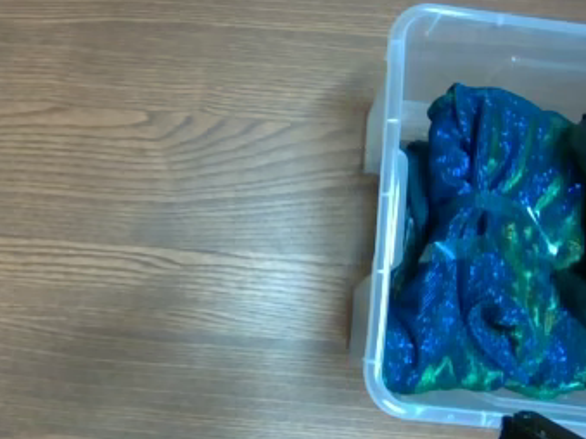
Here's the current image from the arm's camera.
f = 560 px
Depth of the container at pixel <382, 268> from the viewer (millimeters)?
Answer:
It's about 364 mm away.
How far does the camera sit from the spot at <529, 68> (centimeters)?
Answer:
It's roughly 45.4 cm from the lens.
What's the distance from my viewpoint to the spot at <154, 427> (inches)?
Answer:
It's about 17.9 in away.
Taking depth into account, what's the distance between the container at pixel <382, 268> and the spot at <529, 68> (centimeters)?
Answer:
About 21.4 cm.
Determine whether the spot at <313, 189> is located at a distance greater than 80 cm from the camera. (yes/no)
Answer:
no
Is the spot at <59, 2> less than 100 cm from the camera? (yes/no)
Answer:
yes
